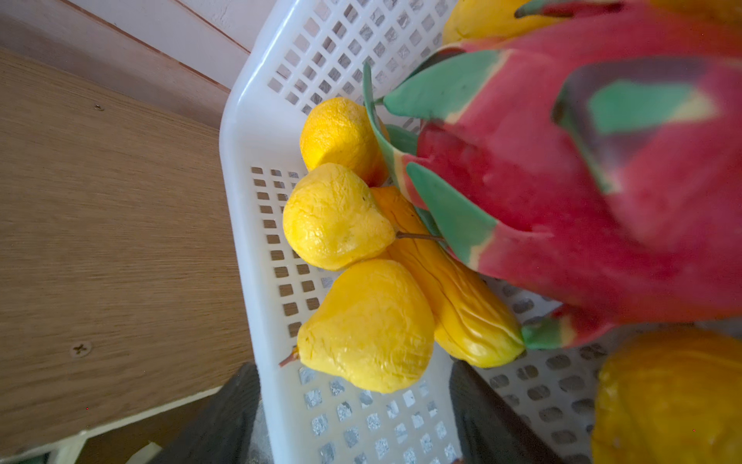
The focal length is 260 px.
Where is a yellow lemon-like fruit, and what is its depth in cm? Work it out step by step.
Pixel: (364, 339)
Endpoints: (322, 302), (433, 347)
Span in the image = sqrt((433 - 322)^2 + (347 - 302)^2) = 120 px
Physical span: about 5.1 cm
Distance = focal length * physical span / span in the image = 260 * 5.1 / 120 = 11.1 cm
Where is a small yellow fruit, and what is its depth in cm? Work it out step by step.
Pixel: (338, 231)
Endpoints: (305, 177), (356, 261)
Span in the image = sqrt((356 - 305)^2 + (261 - 177)^2) = 98 px
Physical span: about 4.8 cm
Distance = focal length * physical span / span in the image = 260 * 4.8 / 98 = 12.7 cm
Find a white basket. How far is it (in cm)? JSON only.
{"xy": [331, 422], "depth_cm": 12.0}
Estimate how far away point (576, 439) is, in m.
0.129
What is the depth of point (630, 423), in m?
0.084
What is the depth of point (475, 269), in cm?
9.2
